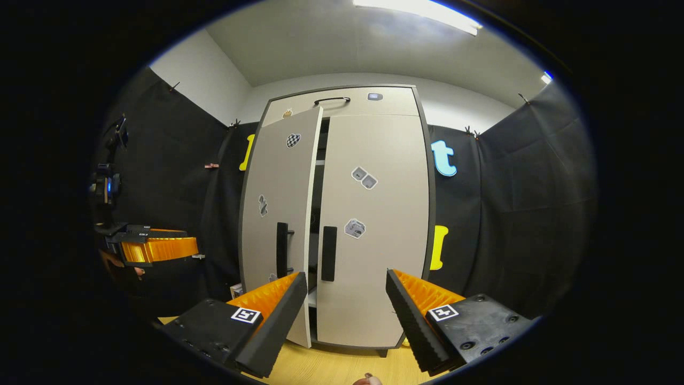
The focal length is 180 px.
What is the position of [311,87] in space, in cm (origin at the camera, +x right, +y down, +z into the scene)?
(-34.9, -135.9, 149.8)

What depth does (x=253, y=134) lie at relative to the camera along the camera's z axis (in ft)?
3.39

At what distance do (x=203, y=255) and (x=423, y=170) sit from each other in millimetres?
1335

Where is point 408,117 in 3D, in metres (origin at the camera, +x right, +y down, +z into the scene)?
(0.173, -0.239, 0.384)

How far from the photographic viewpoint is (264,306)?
3.06 inches

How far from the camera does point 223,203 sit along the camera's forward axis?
3.111 feet

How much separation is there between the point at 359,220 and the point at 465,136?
1199 millimetres

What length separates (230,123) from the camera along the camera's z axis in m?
1.23

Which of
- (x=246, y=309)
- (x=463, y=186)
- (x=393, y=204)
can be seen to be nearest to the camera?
(x=246, y=309)

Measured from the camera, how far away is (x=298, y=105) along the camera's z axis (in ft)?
1.64

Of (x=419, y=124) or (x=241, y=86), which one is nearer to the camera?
(x=419, y=124)

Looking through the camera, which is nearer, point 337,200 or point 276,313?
point 276,313

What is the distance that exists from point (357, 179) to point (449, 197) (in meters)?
0.81

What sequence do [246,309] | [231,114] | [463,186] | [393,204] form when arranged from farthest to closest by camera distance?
1. [231,114]
2. [463,186]
3. [393,204]
4. [246,309]

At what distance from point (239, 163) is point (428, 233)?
46.46 inches

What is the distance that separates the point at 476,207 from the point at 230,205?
62.97 inches

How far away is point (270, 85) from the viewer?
1.63 metres

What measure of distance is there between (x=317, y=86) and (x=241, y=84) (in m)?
1.06

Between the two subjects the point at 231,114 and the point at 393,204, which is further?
the point at 231,114

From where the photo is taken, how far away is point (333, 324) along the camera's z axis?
318 mm

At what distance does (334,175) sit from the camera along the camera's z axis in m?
0.37

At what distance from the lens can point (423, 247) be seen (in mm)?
329

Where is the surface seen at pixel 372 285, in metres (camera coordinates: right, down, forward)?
(0.063, 0.221, 0.326)
